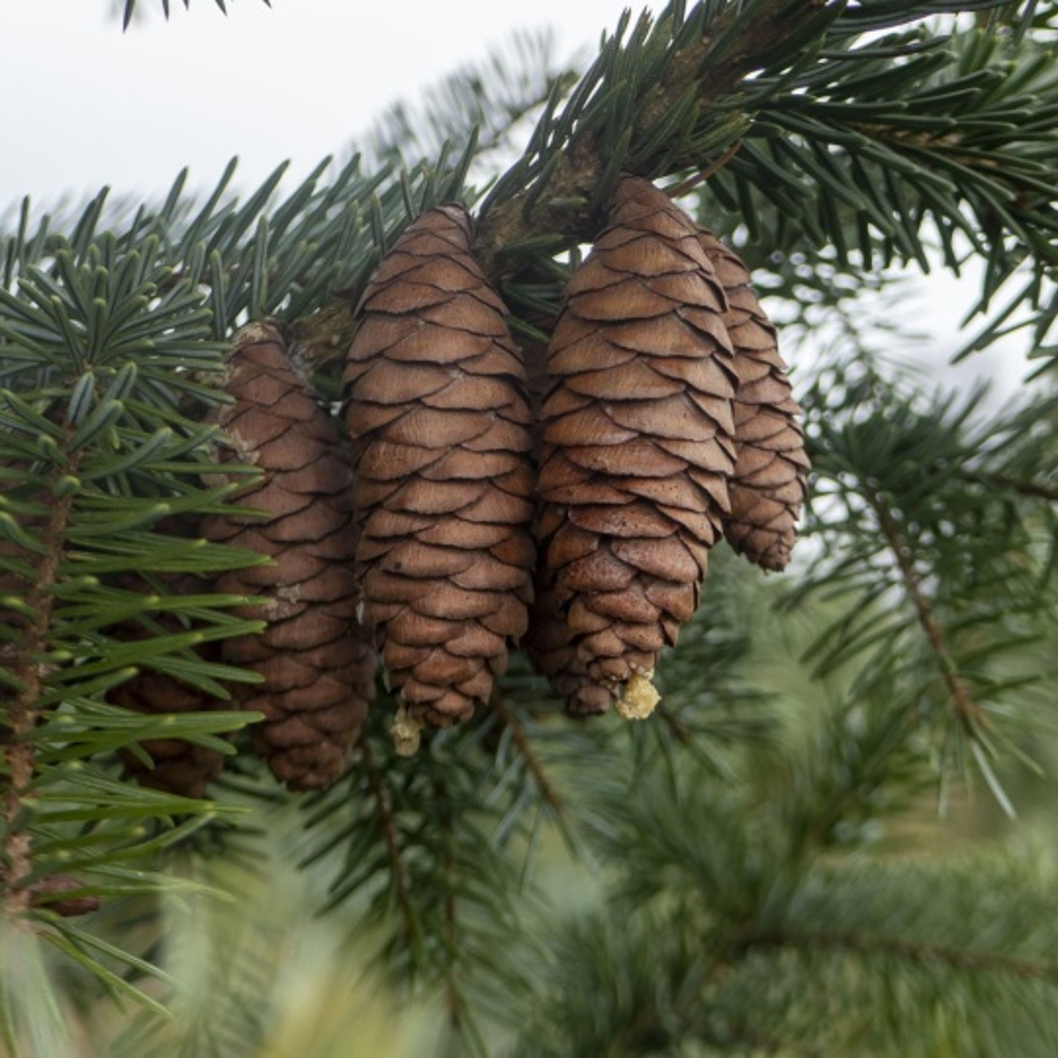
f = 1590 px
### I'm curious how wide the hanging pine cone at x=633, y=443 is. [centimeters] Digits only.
3.3

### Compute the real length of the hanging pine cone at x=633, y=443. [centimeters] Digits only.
9.2

